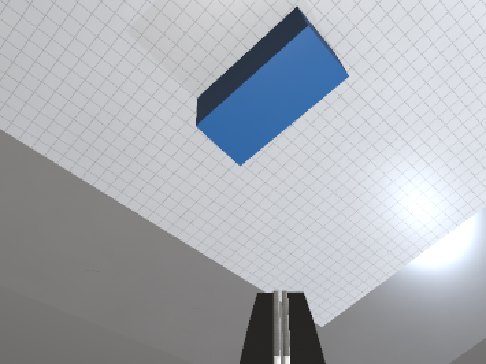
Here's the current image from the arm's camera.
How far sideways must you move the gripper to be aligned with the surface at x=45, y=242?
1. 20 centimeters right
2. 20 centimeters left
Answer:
2
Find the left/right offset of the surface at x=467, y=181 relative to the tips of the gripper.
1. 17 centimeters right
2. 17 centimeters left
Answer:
1
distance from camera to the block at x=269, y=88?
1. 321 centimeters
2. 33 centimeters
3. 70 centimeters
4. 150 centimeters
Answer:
2
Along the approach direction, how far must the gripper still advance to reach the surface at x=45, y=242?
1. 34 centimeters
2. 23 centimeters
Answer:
2
